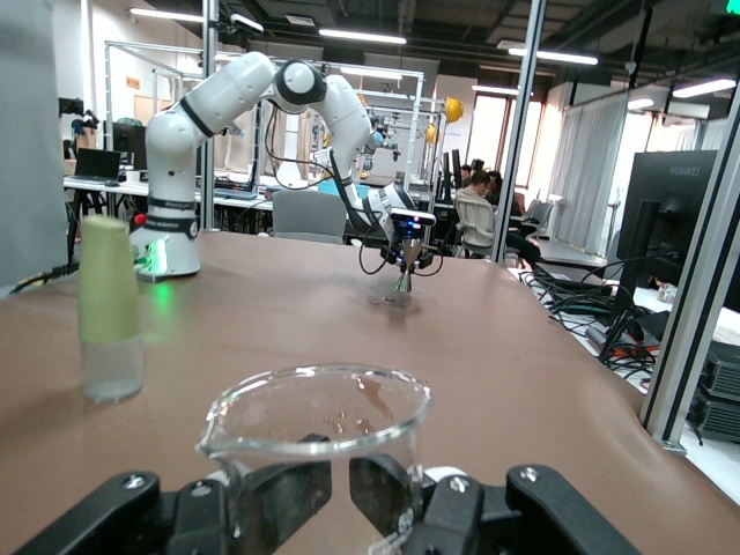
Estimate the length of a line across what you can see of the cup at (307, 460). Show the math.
Physical size: about 4.6 cm
Endpoints: (216, 460), (416, 460)
Size in the image = 416 - 216 = 200 px
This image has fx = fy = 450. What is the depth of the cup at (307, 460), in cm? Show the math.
Depth = focal length * physical size / size in the image = 450 * 4.6 / 200 = 10.3 cm
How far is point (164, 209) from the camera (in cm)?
106.3
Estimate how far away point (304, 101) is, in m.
1.047
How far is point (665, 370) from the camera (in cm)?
61.0
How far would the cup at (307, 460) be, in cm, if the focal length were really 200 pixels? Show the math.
Depth = focal length * physical size / size in the image = 200 * 4.6 / 200 = 4.6 cm
